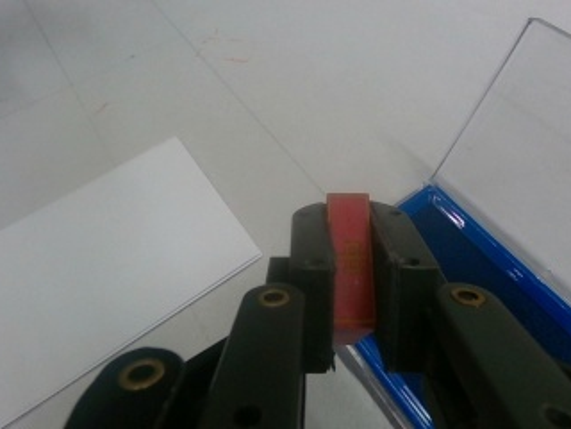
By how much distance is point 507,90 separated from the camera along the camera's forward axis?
9.51 inches

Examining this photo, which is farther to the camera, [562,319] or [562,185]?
[562,185]

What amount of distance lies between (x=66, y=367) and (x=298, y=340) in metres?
0.171

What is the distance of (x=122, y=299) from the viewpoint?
20.0 centimetres

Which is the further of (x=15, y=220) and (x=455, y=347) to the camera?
(x=15, y=220)

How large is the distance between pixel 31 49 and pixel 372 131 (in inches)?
11.33

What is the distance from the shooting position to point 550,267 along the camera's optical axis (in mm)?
178

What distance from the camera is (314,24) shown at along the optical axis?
0.303 m

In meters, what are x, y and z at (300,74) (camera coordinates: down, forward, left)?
(-0.099, 0.273, -0.011)

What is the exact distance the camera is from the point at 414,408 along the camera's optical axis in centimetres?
14.3

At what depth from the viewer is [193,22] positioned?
323 millimetres

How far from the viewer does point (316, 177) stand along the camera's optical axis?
0.225 metres

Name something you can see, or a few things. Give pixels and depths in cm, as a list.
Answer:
- shallow blue case (505, 276): 16.5 cm

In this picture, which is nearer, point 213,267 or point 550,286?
point 550,286

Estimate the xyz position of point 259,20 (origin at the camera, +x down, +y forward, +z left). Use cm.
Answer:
(-15.6, 31.4, 2.0)

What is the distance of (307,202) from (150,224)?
0.088 m

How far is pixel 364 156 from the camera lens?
0.749 ft

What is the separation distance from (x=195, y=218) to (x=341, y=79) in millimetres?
138
